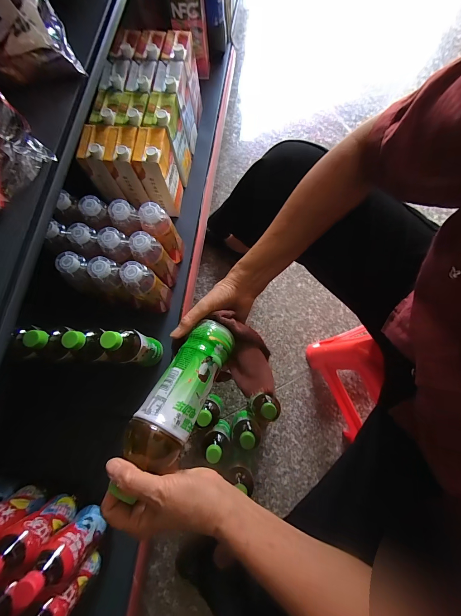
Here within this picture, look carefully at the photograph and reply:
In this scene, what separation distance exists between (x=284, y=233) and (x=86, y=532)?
0.612 m

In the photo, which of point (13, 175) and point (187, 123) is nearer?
point (13, 175)

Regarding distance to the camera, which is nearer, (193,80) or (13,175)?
(13,175)

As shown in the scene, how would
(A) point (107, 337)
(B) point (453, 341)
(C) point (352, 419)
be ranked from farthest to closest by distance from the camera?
(C) point (352, 419) > (A) point (107, 337) > (B) point (453, 341)

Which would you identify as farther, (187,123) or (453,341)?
(187,123)

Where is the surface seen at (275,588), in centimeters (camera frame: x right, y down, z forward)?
(3.9, 24.3, 22.6)

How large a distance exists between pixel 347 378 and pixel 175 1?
1192mm

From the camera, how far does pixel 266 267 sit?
363 mm

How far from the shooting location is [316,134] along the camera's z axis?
1045mm

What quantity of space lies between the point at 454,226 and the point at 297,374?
0.604 metres

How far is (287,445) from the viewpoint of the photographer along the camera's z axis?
0.725m

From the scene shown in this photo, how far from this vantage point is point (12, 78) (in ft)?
0.990

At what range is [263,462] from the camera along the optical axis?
2.377 ft

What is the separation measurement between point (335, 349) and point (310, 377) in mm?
177

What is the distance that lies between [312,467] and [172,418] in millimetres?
617

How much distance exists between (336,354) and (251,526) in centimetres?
46.1

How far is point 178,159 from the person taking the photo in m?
0.691

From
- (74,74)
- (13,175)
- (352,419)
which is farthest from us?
(352,419)

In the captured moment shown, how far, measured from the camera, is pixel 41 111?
1.085 ft

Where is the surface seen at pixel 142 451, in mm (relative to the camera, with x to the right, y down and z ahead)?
(-88, 144, 261)

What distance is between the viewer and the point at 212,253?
87.9 cm

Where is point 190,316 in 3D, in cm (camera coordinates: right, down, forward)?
(-5.2, 1.1, 34.4)

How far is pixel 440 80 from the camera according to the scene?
22.2cm
